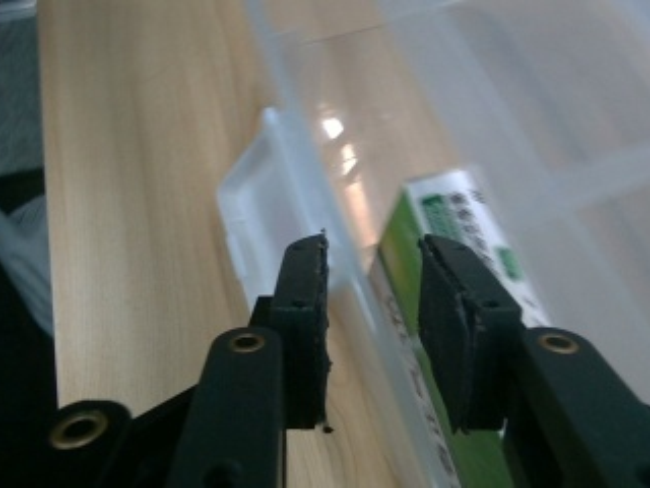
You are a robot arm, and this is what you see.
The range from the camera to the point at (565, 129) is 27.5 centimetres.
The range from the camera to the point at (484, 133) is 27.2 centimetres.
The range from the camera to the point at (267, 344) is 6.9 centimetres.
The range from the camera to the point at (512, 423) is 7.2 centimetres.
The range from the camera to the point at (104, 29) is 29.7 centimetres.
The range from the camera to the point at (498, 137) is 27.1 centimetres.
